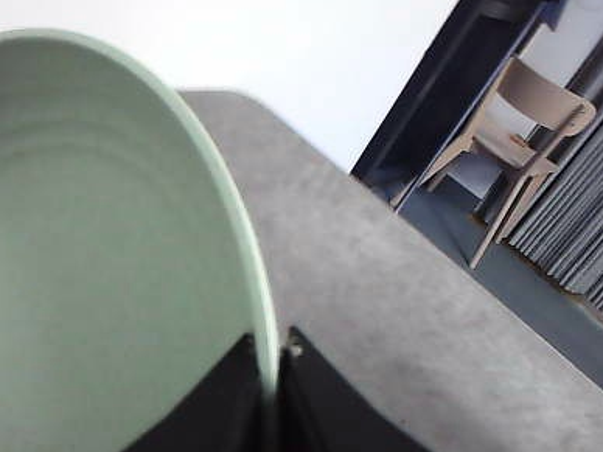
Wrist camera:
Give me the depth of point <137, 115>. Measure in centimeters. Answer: The depth is 16.2 cm.
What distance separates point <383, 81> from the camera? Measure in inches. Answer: 60.0 in, roughly.
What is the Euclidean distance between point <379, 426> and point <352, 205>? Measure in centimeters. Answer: That's roughly 88.5 cm.
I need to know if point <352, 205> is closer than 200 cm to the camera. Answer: Yep.
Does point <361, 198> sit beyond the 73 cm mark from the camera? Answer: Yep.
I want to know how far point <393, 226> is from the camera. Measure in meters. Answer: It's roughly 0.994 m from the lens.
